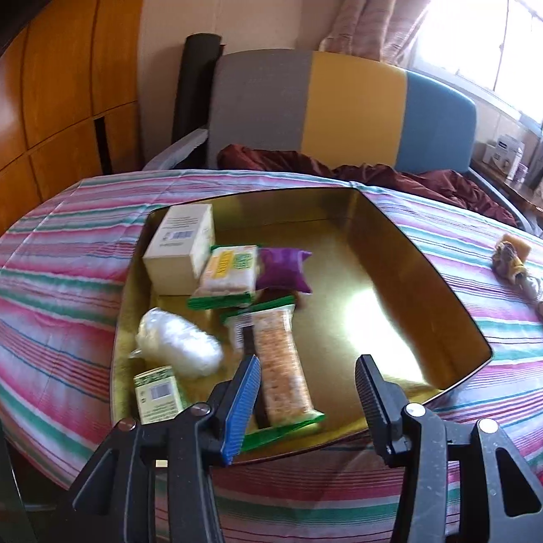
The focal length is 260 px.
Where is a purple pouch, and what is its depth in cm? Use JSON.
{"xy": [284, 270], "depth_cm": 23.5}
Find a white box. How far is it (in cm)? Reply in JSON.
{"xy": [179, 247], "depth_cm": 20.8}
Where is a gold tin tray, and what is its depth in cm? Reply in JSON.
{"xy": [401, 251], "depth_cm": 26.4}
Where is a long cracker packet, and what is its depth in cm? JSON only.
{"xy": [282, 364], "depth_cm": 16.7}
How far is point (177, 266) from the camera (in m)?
0.210
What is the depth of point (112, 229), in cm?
30.4
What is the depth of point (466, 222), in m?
0.449
